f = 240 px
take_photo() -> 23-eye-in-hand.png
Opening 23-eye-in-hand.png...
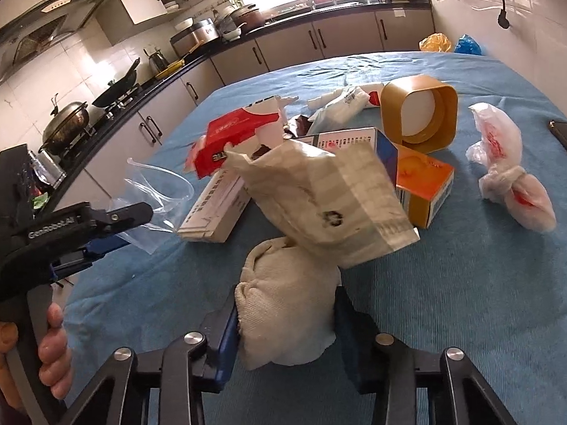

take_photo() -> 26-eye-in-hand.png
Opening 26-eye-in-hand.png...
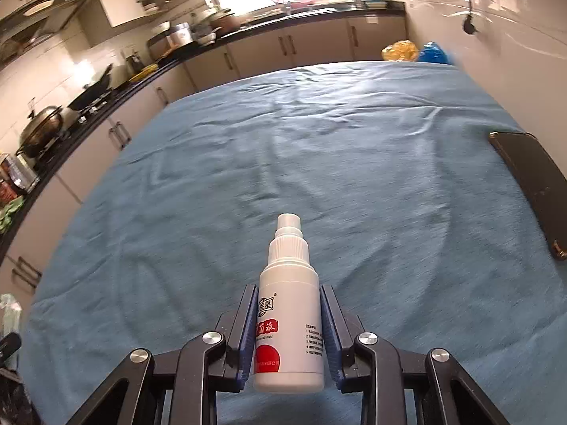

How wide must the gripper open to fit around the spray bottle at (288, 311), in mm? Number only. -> 27
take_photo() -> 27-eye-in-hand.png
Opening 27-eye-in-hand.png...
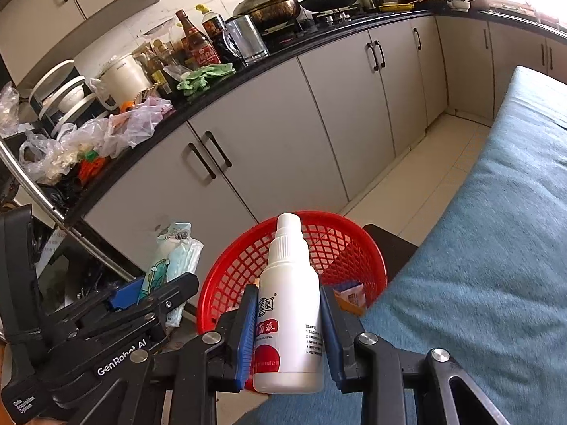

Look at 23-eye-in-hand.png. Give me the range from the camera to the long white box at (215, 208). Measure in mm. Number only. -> 195
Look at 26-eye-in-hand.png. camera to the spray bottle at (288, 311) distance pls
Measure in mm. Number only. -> 96
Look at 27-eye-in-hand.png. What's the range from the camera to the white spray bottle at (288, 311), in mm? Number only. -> 97
